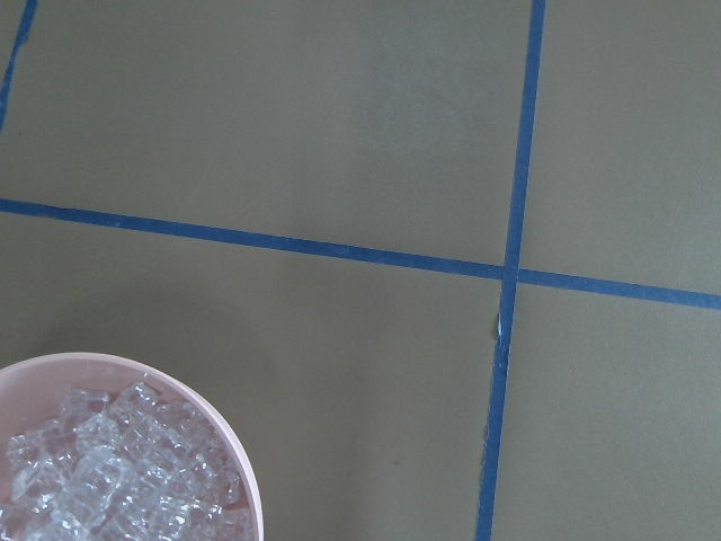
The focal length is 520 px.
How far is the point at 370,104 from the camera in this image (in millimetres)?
398

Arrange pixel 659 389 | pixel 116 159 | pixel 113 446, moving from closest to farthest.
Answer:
pixel 113 446
pixel 659 389
pixel 116 159

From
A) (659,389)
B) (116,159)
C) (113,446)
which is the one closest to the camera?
(113,446)

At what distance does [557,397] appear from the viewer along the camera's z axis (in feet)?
1.177

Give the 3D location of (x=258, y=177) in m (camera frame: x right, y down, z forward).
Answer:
(-0.078, -0.069, 0.391)

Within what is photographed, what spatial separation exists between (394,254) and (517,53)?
18.4 centimetres

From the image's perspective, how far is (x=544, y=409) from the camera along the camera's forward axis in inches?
14.08

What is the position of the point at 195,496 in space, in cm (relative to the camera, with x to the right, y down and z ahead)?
(-10.0, 13.7, 31.3)

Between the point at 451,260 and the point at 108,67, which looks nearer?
the point at 451,260

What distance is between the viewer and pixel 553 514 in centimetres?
34.7

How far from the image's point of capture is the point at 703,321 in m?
0.365

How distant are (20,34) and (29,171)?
11.8 centimetres

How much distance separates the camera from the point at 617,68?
0.397 m

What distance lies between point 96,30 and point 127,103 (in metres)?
0.070

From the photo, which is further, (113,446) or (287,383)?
(287,383)

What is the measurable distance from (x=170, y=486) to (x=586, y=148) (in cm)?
36.5

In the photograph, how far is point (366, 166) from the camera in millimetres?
390

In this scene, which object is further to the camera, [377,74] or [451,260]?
[377,74]

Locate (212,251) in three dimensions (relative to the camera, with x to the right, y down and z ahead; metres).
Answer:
(-0.110, -0.012, 0.383)

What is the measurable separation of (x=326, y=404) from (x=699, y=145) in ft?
1.091

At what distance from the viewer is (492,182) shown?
385 mm

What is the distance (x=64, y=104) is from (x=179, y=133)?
0.315 feet

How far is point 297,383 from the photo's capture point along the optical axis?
1.198ft
